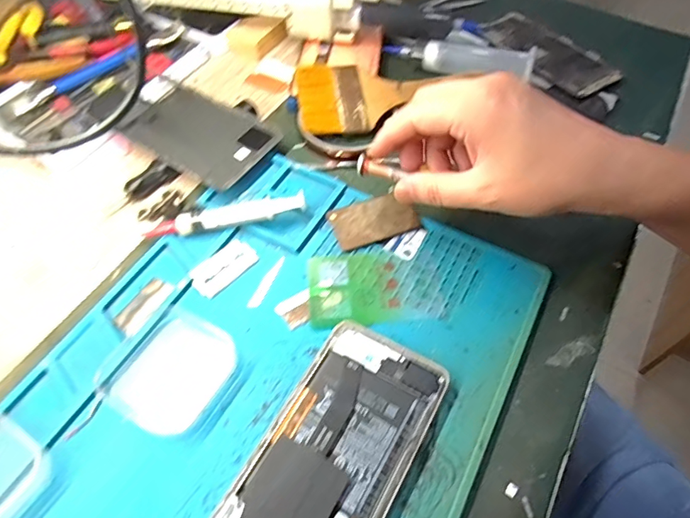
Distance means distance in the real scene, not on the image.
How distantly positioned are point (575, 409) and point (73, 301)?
32.4 centimetres

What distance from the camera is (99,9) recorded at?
45.0cm

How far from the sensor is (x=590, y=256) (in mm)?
317

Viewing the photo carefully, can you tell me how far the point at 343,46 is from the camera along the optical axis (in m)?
0.446

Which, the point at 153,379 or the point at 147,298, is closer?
the point at 153,379

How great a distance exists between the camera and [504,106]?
0.249m

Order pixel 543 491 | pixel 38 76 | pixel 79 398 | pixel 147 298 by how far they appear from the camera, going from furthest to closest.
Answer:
1. pixel 38 76
2. pixel 147 298
3. pixel 79 398
4. pixel 543 491

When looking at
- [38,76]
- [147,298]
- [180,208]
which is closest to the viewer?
[147,298]

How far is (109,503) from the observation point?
0.246 metres

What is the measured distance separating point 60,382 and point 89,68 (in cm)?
28.9

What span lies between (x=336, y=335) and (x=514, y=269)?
12.9cm

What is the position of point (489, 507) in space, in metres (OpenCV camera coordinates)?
(0.075, 0.128, 0.237)

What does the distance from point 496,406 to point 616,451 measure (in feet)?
1.055

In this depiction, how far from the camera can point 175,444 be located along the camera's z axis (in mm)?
260

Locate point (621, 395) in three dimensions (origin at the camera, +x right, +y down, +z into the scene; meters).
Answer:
(0.633, 0.312, 1.040)

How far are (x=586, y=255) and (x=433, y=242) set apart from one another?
0.106m

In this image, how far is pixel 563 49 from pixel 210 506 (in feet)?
1.555

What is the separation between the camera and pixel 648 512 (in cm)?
44.1

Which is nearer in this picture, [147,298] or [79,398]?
[79,398]

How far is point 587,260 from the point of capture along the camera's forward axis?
31.6 centimetres

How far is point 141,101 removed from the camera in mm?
411

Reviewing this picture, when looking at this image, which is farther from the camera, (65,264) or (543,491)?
(65,264)

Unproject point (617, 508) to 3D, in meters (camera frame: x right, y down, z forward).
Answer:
(0.270, 0.246, 0.449)
